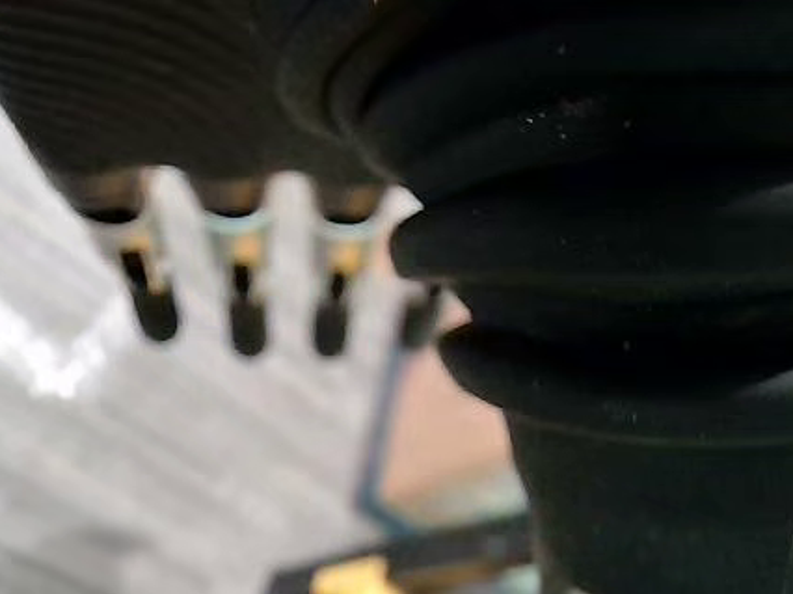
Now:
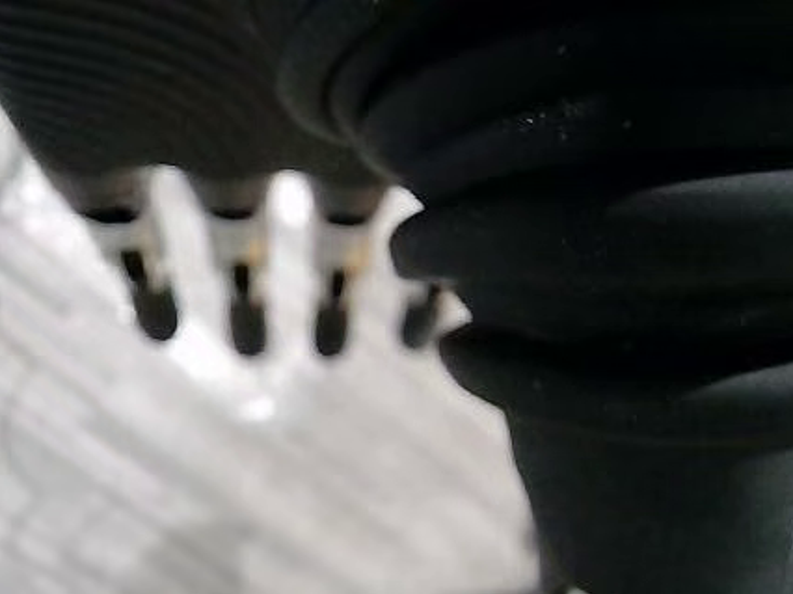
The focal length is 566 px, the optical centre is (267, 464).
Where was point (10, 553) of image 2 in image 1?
out of view
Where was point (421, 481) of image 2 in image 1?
[247, 450]
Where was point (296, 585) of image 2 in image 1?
[116, 567]
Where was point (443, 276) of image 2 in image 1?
on the gripper
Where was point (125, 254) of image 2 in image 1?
on the gripper
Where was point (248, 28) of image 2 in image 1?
on the gripper
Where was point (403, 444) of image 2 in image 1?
[226, 414]
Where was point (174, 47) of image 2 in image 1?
on the gripper
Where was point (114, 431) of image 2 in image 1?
out of view
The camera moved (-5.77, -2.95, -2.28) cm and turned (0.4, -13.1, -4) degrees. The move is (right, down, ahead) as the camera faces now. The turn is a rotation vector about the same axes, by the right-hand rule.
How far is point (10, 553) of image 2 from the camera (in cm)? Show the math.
In image 1: out of view, so can't triangulate
Depth ≈ 52.3 cm
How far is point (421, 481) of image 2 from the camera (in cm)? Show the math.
In image 1: (247, 450)
Lens distortion: small
Corrected for the turn = (247, 450) rotated by (-0.4, 13.1, 4) degrees = (379, 457)
Disparity in x = 379 - 421 = -42 px
Pixels from centre = 379 - 267 = 112 px
Depth = (focal length · move right - pixels from centre · move ahead) / disparity = (566 · (-5.77) - 112 · (-2.28)) / (-42) = (-3265.82 - (-255.36)) / (-42) = -3010.46 / (-42) = 71.7 cm
